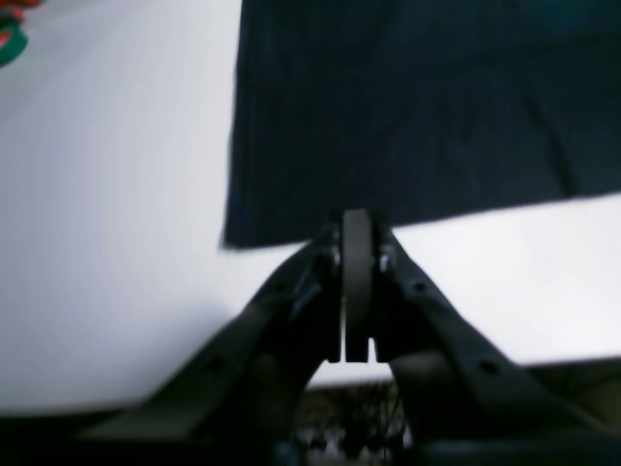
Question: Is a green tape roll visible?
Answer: Yes

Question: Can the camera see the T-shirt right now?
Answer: Yes

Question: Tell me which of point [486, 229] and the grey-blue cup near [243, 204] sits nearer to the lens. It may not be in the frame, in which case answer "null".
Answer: null

